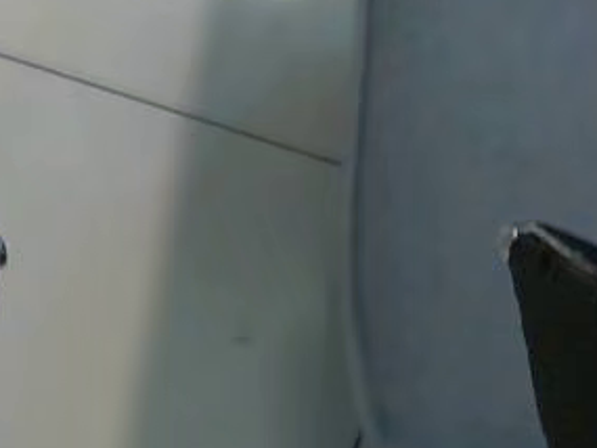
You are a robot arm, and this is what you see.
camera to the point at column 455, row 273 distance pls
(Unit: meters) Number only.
0.289
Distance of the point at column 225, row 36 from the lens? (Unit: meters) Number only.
0.793
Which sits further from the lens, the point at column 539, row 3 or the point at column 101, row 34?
point at column 101, row 34
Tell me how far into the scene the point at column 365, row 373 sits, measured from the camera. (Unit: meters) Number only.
0.284
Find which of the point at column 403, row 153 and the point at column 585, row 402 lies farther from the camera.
point at column 403, row 153
